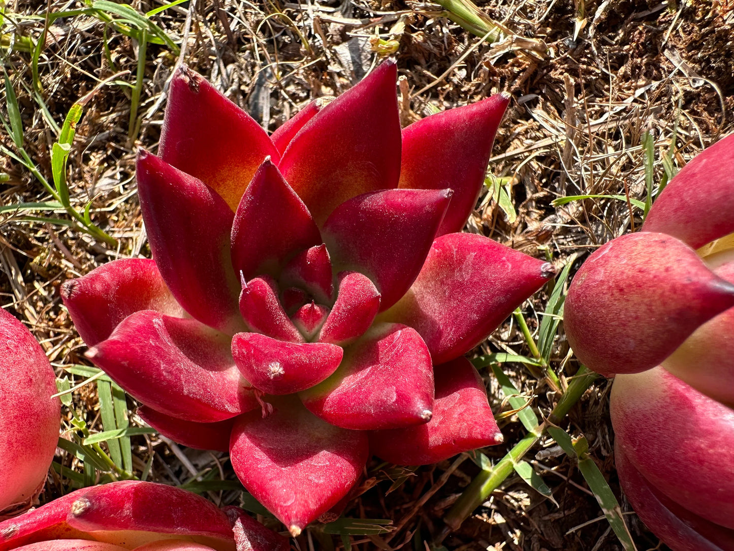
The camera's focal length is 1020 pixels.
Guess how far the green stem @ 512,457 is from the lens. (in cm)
~26.8 centimetres
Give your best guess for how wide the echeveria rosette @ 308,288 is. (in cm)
~10.9 centimetres
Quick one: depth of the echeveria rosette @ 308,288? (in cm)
~25.3 centimetres
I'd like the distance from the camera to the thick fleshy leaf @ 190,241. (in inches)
~9.3 inches
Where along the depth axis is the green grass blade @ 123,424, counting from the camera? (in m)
~0.280 metres
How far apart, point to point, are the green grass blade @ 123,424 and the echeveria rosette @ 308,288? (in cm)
~7.0 centimetres
